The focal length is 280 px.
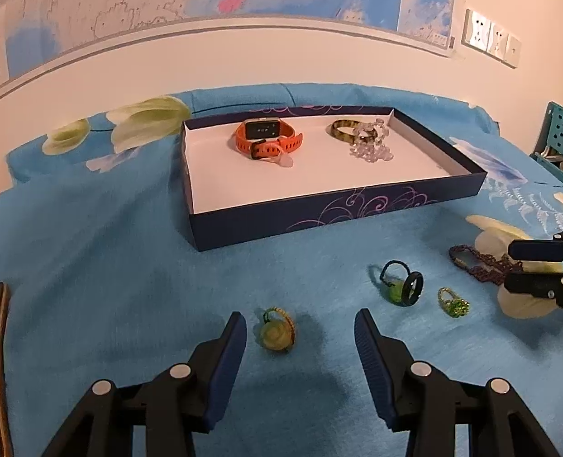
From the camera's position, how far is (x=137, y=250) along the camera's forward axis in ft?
0.594

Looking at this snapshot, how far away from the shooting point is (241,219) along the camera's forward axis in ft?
0.587

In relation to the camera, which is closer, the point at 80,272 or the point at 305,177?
the point at 80,272

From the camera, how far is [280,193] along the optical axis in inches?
9.31

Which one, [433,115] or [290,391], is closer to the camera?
[290,391]

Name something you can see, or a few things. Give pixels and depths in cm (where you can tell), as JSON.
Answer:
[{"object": "purple beaded bracelet", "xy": [484, 266]}, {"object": "black ring", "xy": [409, 285]}, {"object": "yellow-green ring", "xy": [277, 332]}, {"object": "gold-green ring", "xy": [451, 302]}, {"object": "dark blue tray", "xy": [341, 215], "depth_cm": 20.6}, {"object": "mottled bangle", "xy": [345, 128]}]

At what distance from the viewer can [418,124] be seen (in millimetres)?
329

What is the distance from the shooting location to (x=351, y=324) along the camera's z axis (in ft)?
0.479

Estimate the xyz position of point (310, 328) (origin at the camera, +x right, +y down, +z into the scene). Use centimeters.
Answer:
(1.6, 5.4, 14.4)

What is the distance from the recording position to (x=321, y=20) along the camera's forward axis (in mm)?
332

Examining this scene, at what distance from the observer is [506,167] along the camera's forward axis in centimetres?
33.2

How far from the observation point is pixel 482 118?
19.75 inches

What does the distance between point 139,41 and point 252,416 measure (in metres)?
0.426

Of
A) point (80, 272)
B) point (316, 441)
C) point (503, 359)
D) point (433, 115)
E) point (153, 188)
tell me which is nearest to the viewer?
point (316, 441)

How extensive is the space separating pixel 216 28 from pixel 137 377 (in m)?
0.401

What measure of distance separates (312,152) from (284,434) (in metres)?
0.264

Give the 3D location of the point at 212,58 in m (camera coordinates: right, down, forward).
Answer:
(-0.100, -0.241, 0.334)

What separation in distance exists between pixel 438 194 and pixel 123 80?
0.419 m
